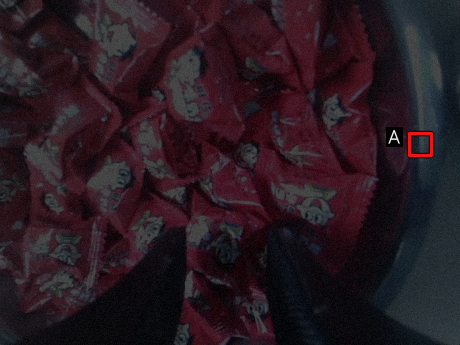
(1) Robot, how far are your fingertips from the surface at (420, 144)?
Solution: 69 mm.
